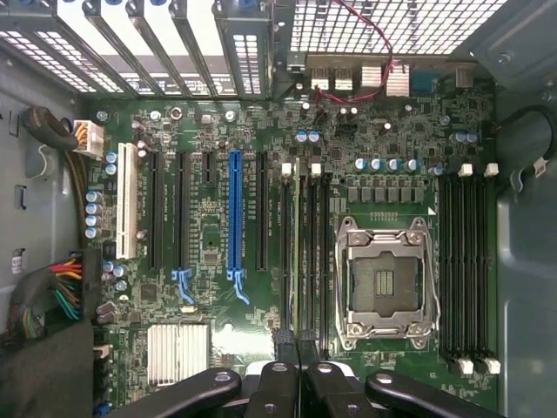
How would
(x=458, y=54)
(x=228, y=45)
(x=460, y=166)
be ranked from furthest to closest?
1. (x=460, y=166)
2. (x=458, y=54)
3. (x=228, y=45)

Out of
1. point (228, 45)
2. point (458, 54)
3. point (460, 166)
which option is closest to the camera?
point (228, 45)

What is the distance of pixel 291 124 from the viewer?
0.896 feet

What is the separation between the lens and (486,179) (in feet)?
0.864

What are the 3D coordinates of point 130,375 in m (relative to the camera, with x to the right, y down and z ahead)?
(-0.114, 0.127, 0.264)

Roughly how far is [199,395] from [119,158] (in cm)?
21.7

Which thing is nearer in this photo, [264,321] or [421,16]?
[421,16]

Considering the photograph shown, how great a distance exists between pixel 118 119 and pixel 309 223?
0.172 m

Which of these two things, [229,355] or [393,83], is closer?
[393,83]

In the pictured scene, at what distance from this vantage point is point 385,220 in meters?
0.272

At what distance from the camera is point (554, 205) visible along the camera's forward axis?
0.224 metres

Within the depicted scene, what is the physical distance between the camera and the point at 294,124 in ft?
0.897

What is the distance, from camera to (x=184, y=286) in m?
0.258

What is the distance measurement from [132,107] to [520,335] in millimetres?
343

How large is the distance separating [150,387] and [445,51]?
329mm

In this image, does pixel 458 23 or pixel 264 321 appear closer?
pixel 458 23

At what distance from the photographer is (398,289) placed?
0.268 m

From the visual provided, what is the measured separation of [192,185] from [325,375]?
204 millimetres

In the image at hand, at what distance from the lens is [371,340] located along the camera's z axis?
0.881 feet

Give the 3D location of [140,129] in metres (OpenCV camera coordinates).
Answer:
(-0.107, -0.065, 0.265)

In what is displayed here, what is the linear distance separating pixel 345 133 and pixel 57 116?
214 millimetres

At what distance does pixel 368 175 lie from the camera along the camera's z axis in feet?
0.895

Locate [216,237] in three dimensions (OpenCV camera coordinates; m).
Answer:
(-0.048, 0.019, 0.269)
